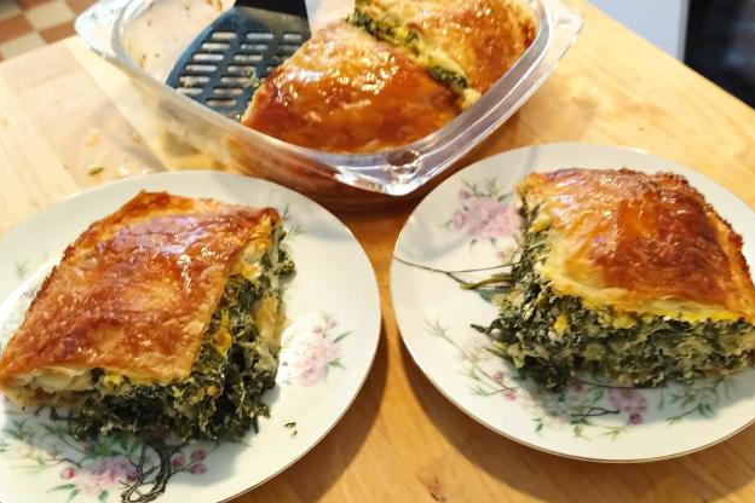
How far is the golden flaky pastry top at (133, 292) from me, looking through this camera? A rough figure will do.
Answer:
Approximately 42 cm.
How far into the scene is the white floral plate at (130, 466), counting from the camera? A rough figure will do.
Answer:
Looks like 42 cm.
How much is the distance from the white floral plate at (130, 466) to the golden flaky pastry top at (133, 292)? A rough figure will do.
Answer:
My estimate is 7 cm.
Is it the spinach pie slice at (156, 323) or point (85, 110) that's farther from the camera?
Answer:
Point (85, 110) is the farther one.
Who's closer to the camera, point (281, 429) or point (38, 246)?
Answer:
The nearer one is point (281, 429).
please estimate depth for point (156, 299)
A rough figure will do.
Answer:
Point (156, 299) sits about 42 cm away.
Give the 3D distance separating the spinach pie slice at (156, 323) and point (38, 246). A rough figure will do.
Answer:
About 12 cm apart.
